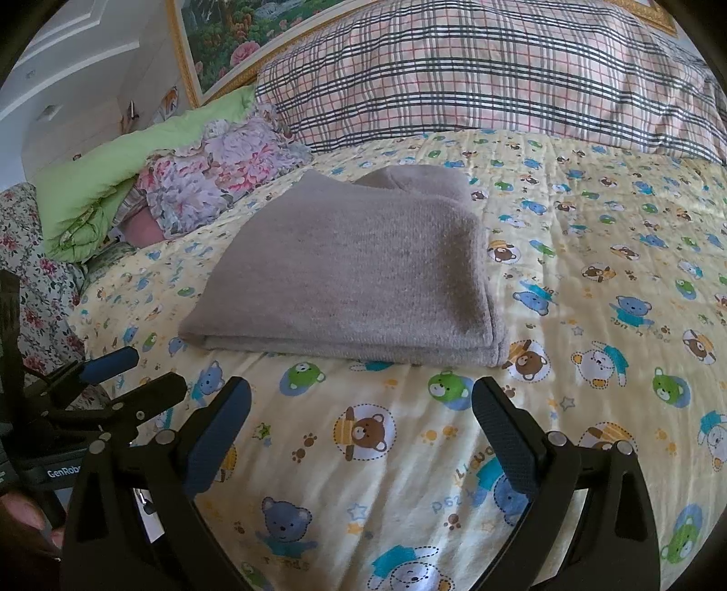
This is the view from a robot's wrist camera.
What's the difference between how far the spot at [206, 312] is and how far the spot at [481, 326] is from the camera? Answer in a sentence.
The camera's distance to the spot at [206, 312] is greater than its distance to the spot at [481, 326] by 6.6 cm.
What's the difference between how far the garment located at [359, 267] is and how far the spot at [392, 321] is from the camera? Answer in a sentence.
The camera's distance to the garment located at [359, 267] is greater than its distance to the spot at [392, 321] by 2.3 cm.
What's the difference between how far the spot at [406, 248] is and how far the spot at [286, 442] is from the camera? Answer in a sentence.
The camera's distance to the spot at [406, 248] is greater than its distance to the spot at [286, 442] by 3.4 cm.
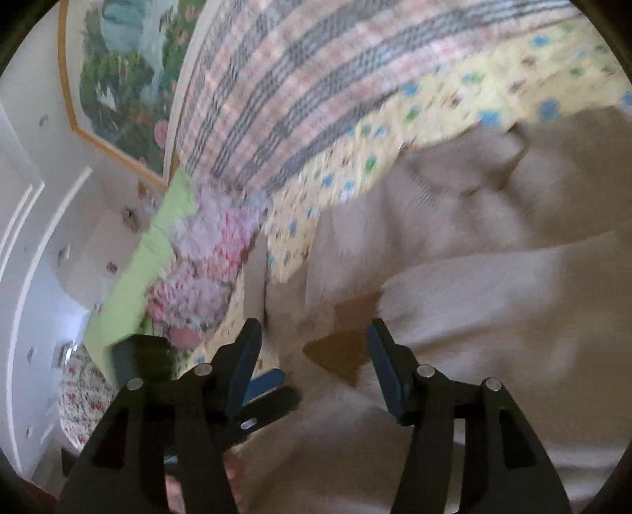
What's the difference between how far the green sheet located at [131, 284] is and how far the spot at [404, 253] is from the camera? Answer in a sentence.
The camera's distance to the green sheet located at [131, 284] is greater than its distance to the spot at [404, 253] by 32.2 cm.
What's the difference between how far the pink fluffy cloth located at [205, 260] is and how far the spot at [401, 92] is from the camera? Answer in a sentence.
The camera's distance to the pink fluffy cloth located at [205, 260] is greater than its distance to the spot at [401, 92] by 31.1 cm.
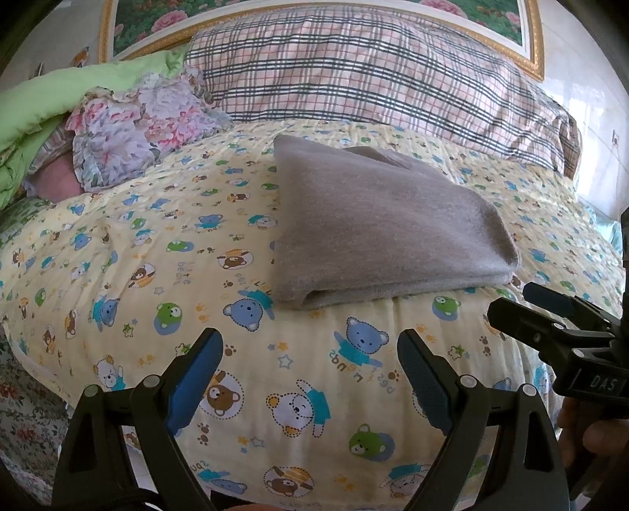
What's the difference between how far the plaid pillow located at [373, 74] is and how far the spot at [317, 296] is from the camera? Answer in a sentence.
The camera's distance to the plaid pillow located at [373, 74] is greater than its distance to the spot at [317, 296] by 31.1 cm.
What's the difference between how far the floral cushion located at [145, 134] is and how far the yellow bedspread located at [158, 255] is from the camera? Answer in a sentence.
The camera's distance to the floral cushion located at [145, 134] is greater than its distance to the yellow bedspread located at [158, 255] by 19.1 cm.
